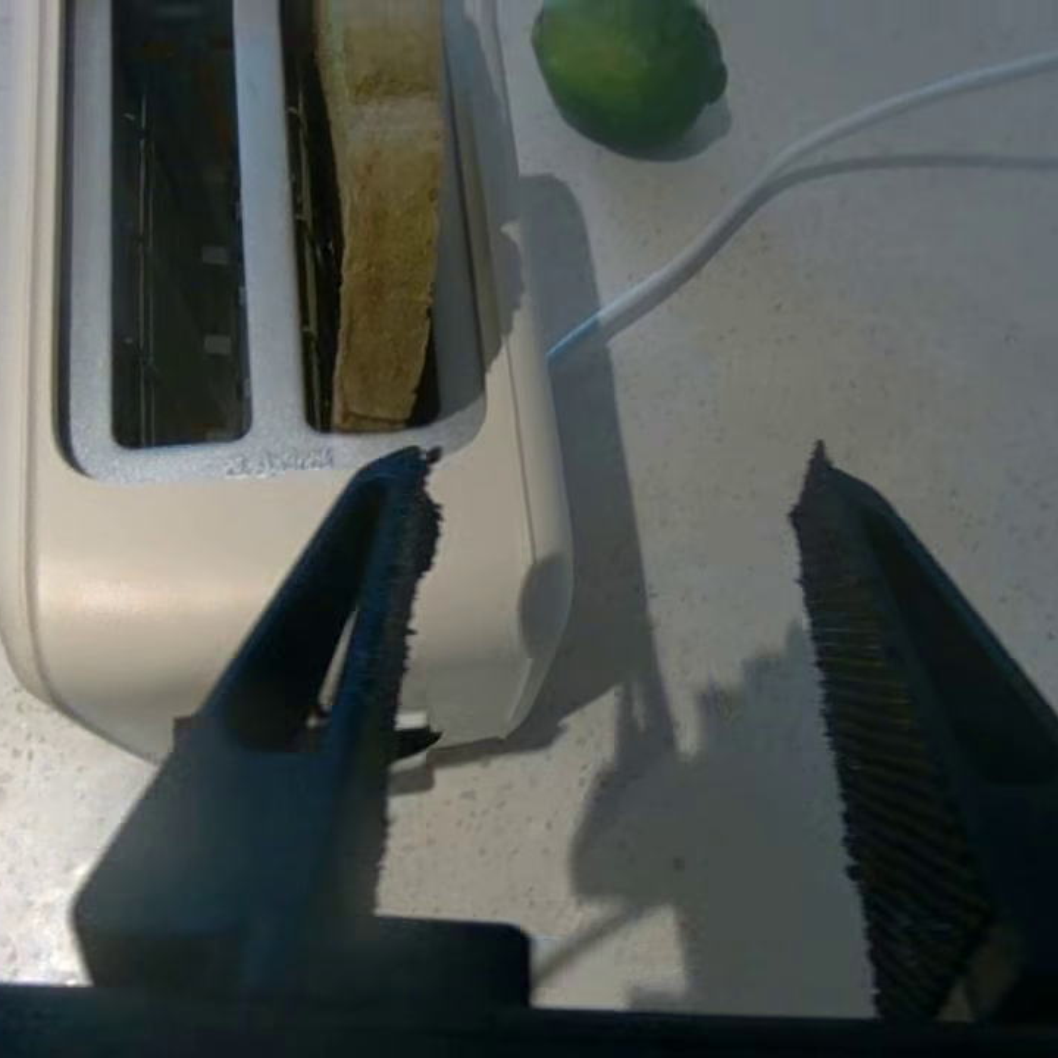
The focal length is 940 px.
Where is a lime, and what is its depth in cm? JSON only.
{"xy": [631, 58], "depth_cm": 39.5}
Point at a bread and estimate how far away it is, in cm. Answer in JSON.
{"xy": [384, 222], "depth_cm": 16.5}
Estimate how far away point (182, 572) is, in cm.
19.7
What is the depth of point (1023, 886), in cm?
7.2
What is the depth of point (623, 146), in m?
0.435
